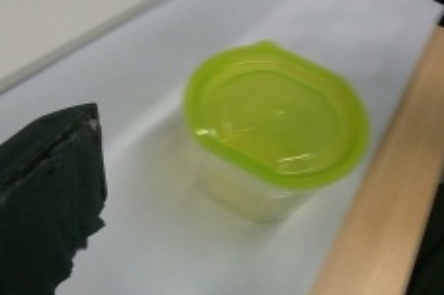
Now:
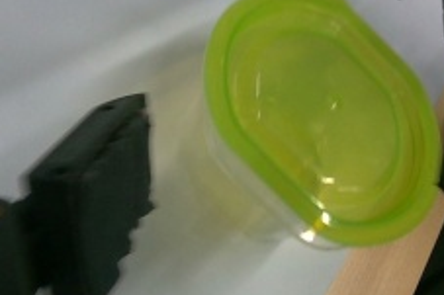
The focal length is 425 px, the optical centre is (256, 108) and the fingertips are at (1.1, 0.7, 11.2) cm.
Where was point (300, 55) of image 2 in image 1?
[247, 87]
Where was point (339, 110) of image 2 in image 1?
[287, 113]
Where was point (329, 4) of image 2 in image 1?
[265, 51]
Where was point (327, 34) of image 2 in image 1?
[267, 69]
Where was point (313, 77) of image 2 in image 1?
[259, 97]
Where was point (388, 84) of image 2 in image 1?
[319, 88]
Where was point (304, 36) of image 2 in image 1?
[250, 75]
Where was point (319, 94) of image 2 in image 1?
[270, 107]
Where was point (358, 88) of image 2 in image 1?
[297, 96]
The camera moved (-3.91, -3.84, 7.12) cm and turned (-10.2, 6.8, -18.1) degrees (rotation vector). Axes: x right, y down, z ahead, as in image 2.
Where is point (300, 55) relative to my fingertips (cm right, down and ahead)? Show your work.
Match in image 1: (247, 87)
Lens distortion: small
Without the rotation = (247, 87) rotated by (10.2, -6.8, 18.1) degrees = (215, 0)
Parallax in x = 215 - 300 = -85 px
Pixels from centre = 215 - 256 = -41 px
Depth = (focal length * move right - pixels from centre * move ahead) / parallax = (425 * (-3.91) - (-41) * 7.12) / (-85) = (-1661.75 - (-291.92)) / (-85) = -1369.83 / (-85) = 16.1 cm
Right of the camera = (x - centre x) * depth / focal length = (300 - 256) * 16.1 / 425 = 1.7 cm
Down from the camera = (y - centre y) * depth / focal length = (55 - 108) * 16.1 / 425 = -2.0 cm
From the fingertips = (right, down, depth) - fingertips = (1.7, -2.0, 16.1) - (1.1, 0.7, 11.2) = (0.6, -2.7, 4.9) cm
Between the fingers? no
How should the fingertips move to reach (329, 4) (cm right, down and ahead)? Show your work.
Match in image 1: (265, 51)
Lens distortion: small
Without the rotation = (265, 51) rotated by (10.2, -6.8, 18.1) degrees = (245, -30)
Parallax in x = 245 - 329 = -84 px
Pixels from centre = 245 - 256 = -11 px
Depth = (focal length * move right - pixels from centre * move ahead) / parallax = (425 * (-3.91) - (-11) * 7.12) / (-84) = (-1661.75 - (-78.32)) / (-84) = -1583.43 / (-84) = 18.9 cm
Right of the camera = (x - centre x) * depth / focal length = (329 - 256) * 18.9 / 425 = 3.2 cm
Down from the camera = (y - centre y) * depth / focal length = (4 - 108) * 18.9 / 425 = -4.6 cm
From the fingertips = (right, down, depth) - fingertips = (3.2, -4.6, 18.9) - (1.1, 0.7, 11.2) = (2.1, -5.3, 7.7) cm
Between the fingers? no
